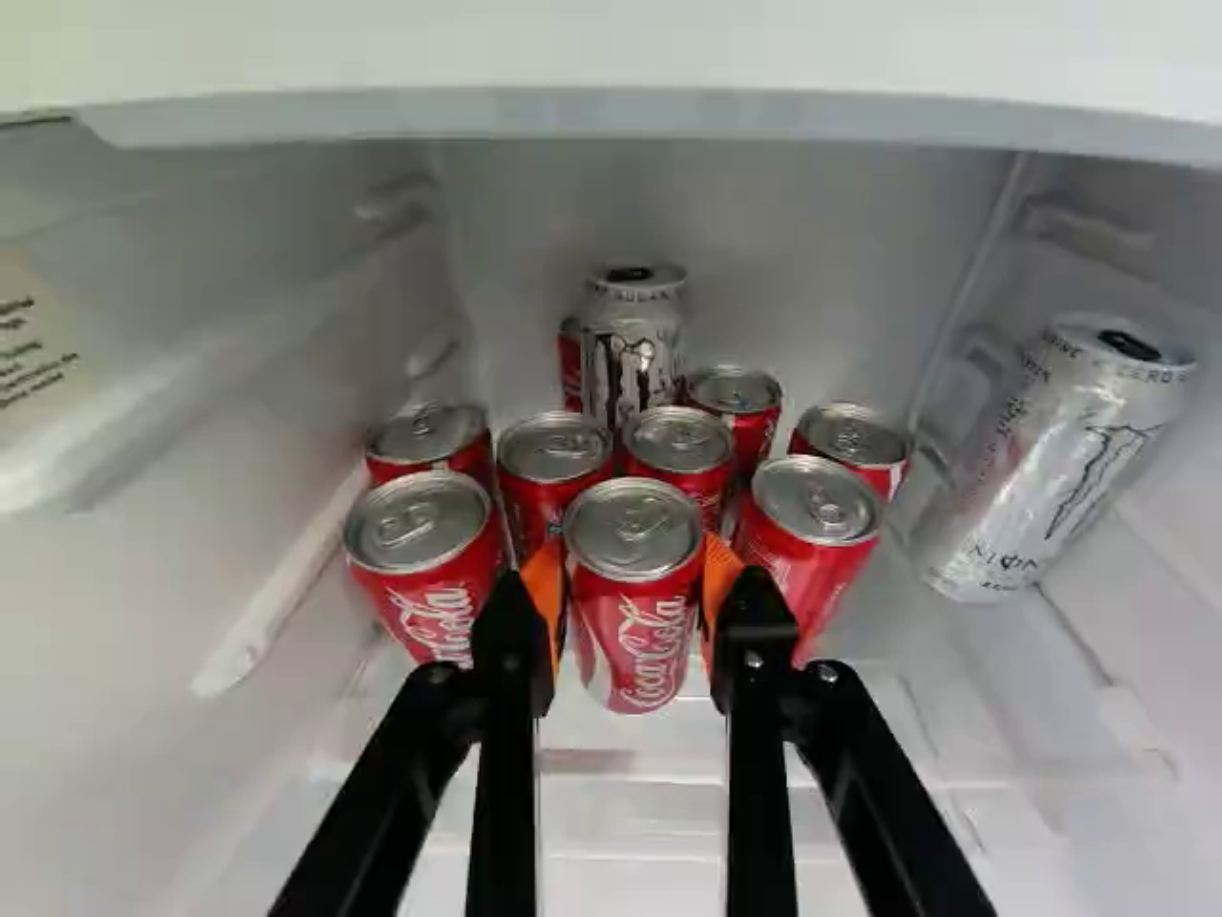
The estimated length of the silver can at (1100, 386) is 16 cm.
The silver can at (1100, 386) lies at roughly 18 cm from the camera.
